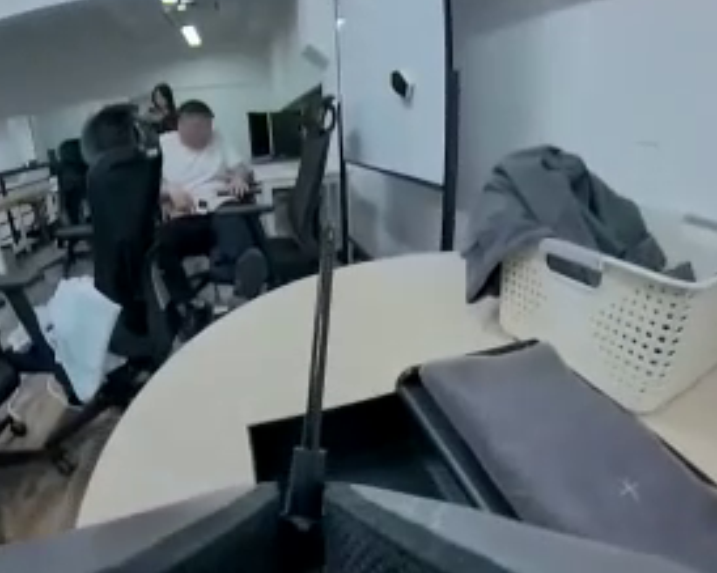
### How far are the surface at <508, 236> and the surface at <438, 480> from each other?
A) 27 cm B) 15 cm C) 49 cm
A

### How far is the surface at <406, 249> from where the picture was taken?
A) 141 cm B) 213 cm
B

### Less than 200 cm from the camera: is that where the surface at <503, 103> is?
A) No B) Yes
B

